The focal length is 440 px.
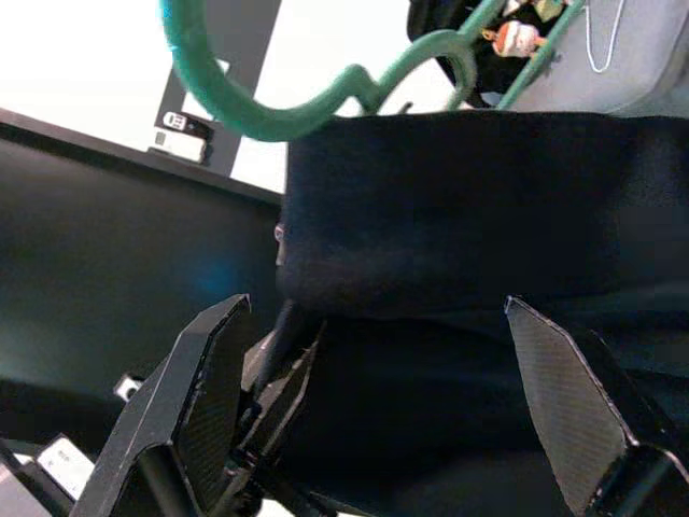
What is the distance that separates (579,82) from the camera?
2.872 feet

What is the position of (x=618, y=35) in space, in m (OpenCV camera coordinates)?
(0.527, -0.417, 0.829)

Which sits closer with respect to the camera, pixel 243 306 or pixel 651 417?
pixel 651 417

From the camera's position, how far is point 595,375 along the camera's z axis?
7.5 cm

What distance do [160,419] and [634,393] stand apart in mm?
76

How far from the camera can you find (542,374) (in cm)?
9.2

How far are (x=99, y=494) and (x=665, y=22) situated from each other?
1045 mm

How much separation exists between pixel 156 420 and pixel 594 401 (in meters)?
0.072

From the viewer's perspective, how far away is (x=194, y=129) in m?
1.049

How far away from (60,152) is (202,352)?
3.909 ft

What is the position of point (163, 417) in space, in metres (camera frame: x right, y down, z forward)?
(-0.028, 0.026, 0.068)

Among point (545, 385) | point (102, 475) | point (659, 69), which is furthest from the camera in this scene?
point (659, 69)

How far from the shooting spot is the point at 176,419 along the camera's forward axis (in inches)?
2.68

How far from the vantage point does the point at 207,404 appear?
0.251ft

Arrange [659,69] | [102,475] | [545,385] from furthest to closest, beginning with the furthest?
1. [659,69]
2. [545,385]
3. [102,475]

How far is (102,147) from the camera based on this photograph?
1.029 m

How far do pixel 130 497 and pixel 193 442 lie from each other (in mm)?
11

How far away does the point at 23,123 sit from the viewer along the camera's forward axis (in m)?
1.007

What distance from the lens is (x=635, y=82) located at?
79.3 centimetres

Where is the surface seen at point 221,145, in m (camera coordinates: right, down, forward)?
(-0.299, -0.264, 1.070)

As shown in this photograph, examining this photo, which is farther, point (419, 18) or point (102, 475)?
point (419, 18)

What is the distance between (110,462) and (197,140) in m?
1.080
